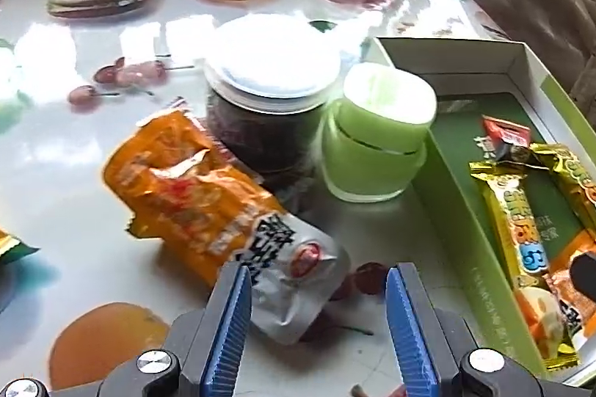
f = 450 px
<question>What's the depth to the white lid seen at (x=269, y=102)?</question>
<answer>About 21.2 centimeters.</answer>
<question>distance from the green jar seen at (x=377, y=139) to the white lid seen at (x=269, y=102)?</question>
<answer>Straight line: 5.4 centimeters.</answer>
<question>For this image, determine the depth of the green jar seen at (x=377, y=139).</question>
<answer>Depth: 21.5 centimeters.</answer>
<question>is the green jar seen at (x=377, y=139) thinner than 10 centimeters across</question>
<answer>Yep</answer>
